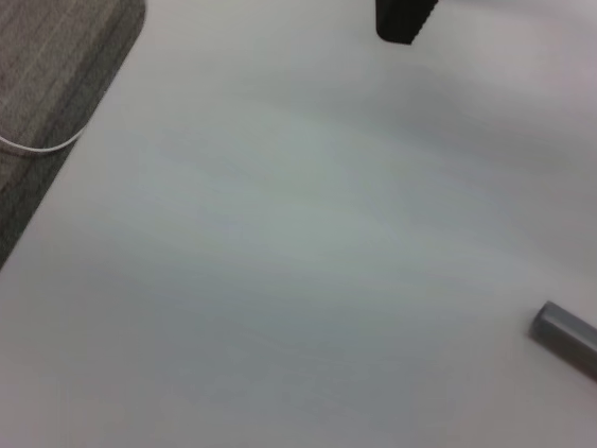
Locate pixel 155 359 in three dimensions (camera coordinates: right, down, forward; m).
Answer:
(-0.047, 0.044, 0.210)

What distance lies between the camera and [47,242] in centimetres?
22.9

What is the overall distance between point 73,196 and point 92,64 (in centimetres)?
115.3

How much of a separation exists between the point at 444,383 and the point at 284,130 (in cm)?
11.7

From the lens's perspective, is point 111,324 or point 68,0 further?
point 68,0

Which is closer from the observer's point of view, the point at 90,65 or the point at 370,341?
the point at 370,341

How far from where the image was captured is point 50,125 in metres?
1.226

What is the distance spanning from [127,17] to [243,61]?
1193mm

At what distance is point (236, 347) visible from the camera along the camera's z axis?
0.214 meters

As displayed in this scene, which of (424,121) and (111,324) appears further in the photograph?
(424,121)

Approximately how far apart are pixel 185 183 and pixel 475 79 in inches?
5.29

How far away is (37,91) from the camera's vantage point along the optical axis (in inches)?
49.65

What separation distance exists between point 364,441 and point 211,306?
0.220ft

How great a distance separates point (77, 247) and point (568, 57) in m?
0.225

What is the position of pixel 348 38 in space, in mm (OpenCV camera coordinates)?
(22, -83, 289)

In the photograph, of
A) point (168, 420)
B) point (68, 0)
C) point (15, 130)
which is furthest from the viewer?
point (68, 0)

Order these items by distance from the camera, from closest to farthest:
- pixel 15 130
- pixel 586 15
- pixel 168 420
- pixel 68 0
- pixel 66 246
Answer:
pixel 168 420
pixel 66 246
pixel 586 15
pixel 15 130
pixel 68 0

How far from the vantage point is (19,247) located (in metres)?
0.228

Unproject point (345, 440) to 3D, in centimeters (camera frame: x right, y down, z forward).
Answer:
(1.5, 6.7, 20.0)

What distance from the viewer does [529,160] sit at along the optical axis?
26.1cm

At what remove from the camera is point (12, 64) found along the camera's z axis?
4.230ft

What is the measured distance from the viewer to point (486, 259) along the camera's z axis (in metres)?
0.237

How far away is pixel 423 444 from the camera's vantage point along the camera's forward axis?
201mm
